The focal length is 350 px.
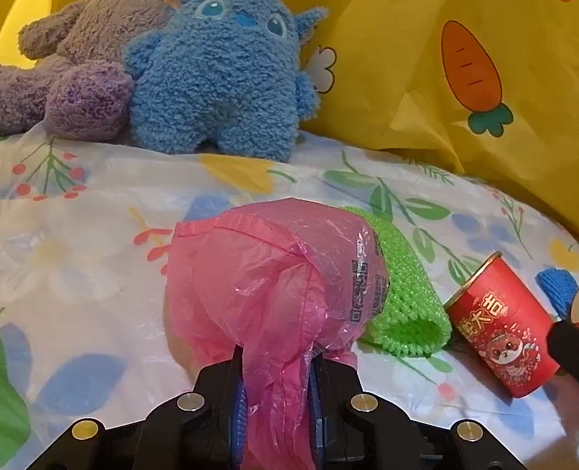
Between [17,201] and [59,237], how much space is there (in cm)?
5.8

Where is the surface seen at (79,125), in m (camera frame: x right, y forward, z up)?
(-0.177, 0.247, 0.096)

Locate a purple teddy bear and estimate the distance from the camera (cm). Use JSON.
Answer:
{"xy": [100, 38], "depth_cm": 32.2}

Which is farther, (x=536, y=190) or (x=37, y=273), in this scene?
(x=536, y=190)

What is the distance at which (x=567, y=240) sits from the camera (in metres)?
0.389

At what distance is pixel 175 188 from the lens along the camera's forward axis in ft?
0.829

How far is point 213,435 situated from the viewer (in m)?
0.066

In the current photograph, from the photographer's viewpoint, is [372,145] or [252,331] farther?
[372,145]

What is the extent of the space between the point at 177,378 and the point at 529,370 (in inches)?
7.60

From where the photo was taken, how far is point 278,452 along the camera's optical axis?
8.5cm

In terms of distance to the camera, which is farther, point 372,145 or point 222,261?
point 372,145

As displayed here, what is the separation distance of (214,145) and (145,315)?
8.24 inches

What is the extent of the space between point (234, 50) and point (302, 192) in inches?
5.67

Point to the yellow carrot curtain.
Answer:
(537,32)

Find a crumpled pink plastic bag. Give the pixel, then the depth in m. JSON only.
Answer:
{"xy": [276, 282], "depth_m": 0.088}

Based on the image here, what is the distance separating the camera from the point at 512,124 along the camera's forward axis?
15.37 inches

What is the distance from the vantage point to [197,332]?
0.107m

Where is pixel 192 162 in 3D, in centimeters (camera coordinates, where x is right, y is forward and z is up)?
(-7.7, 26.7, 5.9)

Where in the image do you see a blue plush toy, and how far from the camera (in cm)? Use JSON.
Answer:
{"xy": [220, 78], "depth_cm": 28.1}

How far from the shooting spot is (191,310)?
11.1 cm

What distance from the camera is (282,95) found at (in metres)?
0.315
